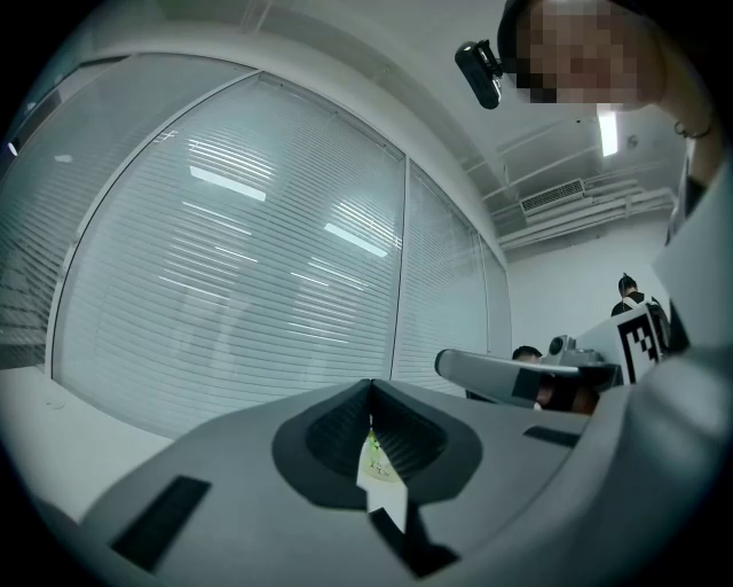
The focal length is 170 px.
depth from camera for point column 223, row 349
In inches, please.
Roughly 13.1 inches
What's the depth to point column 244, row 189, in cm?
Roughly 40.0 centimetres
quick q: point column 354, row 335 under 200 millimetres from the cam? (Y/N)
N
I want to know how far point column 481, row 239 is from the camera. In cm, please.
Roughly 160.8 centimetres
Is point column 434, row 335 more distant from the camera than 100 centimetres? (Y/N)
N
